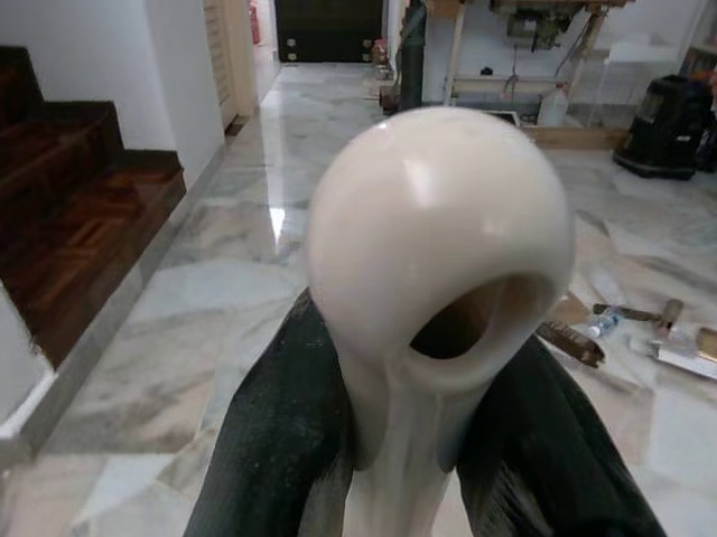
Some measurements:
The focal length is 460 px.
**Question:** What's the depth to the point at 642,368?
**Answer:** 1131mm

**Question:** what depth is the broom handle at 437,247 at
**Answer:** 65mm

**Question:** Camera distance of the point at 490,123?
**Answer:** 74mm

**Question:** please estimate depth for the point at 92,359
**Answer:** 1112mm

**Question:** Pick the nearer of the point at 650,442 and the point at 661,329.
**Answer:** the point at 650,442

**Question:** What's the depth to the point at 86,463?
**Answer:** 914mm

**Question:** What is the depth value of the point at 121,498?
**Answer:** 861mm

